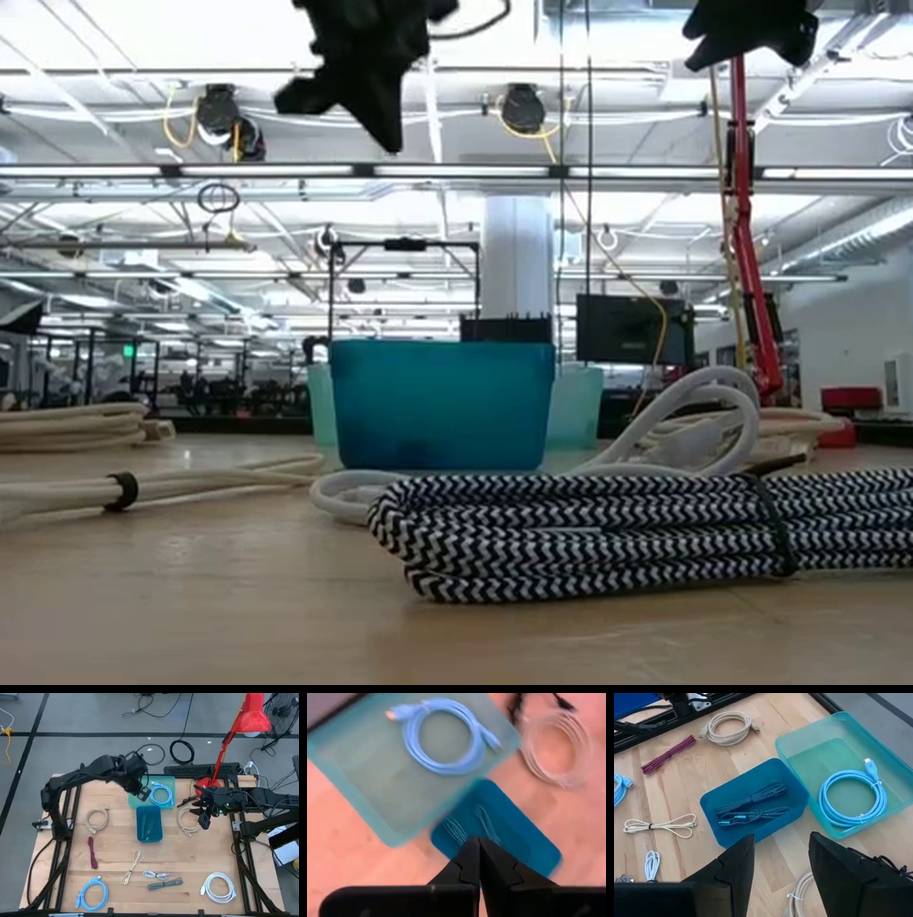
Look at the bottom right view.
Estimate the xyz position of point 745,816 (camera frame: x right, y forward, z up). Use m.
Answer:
(-0.037, 0.419, -0.024)

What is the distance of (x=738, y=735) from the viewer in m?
0.540

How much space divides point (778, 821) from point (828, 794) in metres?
0.139

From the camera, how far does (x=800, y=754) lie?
0.503 m

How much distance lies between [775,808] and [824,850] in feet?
1.126

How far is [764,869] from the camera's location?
377mm

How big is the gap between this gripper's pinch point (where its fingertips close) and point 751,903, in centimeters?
28.8

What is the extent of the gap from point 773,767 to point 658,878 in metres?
0.330

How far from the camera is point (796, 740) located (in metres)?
0.512

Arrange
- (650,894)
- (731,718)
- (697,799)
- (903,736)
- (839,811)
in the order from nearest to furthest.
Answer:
1. (650,894)
2. (839,811)
3. (697,799)
4. (731,718)
5. (903,736)

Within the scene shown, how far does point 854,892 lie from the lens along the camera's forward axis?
6.2cm

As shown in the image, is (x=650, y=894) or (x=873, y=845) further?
(x=873, y=845)

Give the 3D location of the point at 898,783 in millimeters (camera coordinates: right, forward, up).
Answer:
(284, 423, 45)

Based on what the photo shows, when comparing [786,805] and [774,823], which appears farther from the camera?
[786,805]

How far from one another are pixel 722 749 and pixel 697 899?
21.80 inches

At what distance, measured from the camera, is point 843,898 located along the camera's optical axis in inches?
2.71

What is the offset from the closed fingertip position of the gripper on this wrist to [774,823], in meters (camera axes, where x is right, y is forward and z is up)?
(0.011, 0.260, -0.014)

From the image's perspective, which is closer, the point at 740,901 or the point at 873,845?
the point at 740,901

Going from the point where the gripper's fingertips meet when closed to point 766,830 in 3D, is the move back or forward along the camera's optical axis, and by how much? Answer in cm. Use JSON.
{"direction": "forward", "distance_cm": 26.7}

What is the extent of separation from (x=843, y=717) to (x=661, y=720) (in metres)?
0.545

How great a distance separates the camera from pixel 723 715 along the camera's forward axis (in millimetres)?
601

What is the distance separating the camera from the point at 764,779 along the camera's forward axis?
452 millimetres

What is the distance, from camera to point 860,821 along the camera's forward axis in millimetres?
380

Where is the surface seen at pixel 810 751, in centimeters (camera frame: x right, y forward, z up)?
(11.7, 50.3, 13.2)

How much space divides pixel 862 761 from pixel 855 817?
15.7 cm

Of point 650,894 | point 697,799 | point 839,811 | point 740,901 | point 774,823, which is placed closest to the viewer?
point 650,894

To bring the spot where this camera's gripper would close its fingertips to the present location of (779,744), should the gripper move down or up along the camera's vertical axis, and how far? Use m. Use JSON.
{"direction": "up", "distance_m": 0.164}
